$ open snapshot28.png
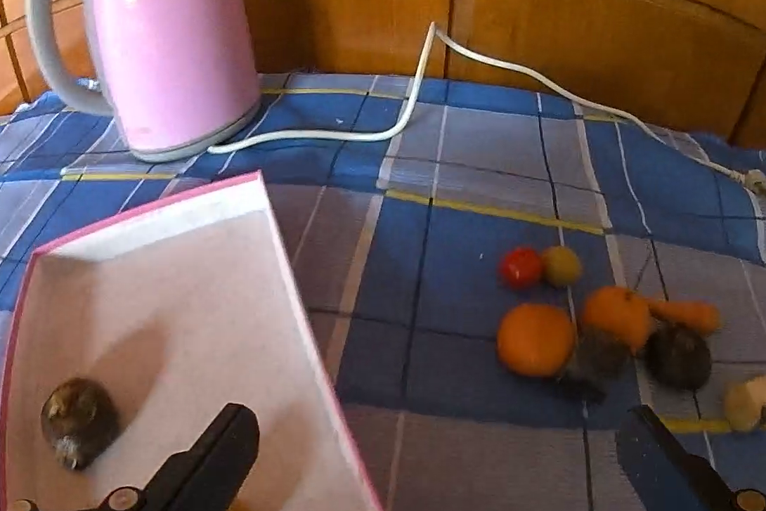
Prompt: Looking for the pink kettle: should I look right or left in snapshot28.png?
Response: left

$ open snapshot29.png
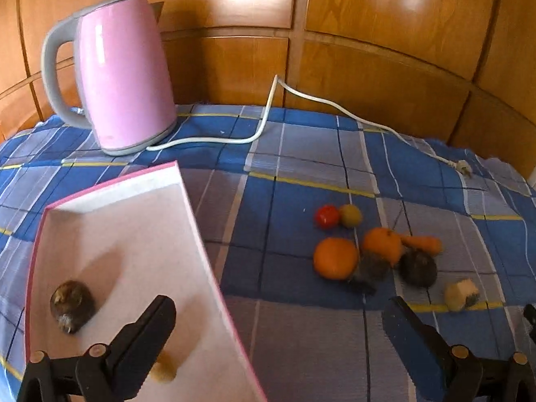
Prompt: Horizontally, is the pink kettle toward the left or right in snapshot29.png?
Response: left

